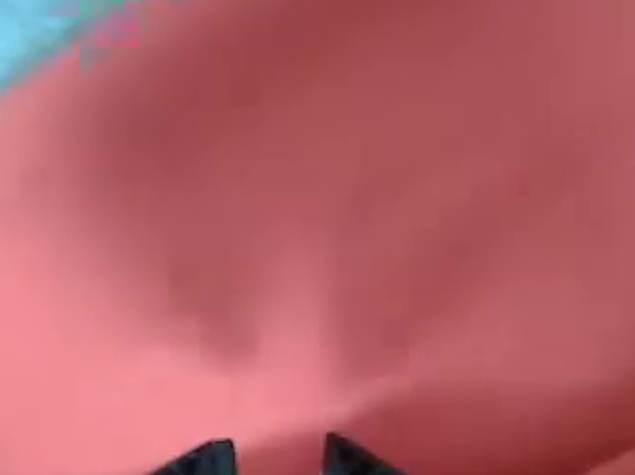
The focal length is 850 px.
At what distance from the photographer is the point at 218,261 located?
0.462ft

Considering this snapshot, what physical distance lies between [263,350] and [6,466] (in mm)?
53

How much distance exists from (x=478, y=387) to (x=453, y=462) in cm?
1.4

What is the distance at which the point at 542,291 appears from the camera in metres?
0.14

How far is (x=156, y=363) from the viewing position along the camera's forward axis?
14.4 centimetres

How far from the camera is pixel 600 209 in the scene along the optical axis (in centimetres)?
13.7

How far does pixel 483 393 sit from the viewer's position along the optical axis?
0.14m

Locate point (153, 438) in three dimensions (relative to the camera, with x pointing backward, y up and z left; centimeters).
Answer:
(-14.8, -3.6, 2.9)

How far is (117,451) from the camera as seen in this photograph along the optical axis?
0.15 metres

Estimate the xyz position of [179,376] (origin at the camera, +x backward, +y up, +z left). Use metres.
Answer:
(-0.145, -0.024, 0.024)

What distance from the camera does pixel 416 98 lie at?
0.14m

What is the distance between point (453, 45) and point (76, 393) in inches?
3.37

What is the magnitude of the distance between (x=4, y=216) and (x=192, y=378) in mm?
41

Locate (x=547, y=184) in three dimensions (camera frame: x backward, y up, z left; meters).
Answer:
(-0.137, 0.008, -0.036)

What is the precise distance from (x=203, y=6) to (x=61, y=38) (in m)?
0.02

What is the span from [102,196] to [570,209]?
2.97 inches

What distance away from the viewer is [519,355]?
141mm

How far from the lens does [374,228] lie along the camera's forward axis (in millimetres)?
140
